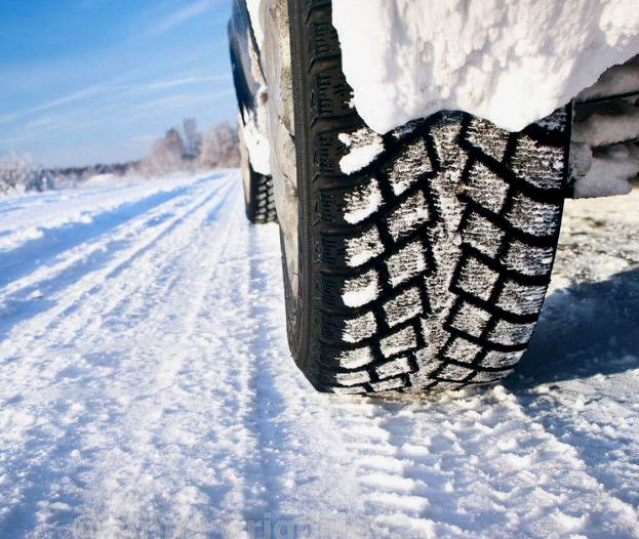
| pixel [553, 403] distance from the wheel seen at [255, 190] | 2.10 m |
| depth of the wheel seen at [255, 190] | 3.45 m |
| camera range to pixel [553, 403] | 1.70 m |
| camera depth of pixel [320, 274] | 1.64 m |
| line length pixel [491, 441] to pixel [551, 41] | 0.93 m |
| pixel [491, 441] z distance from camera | 1.64 m |
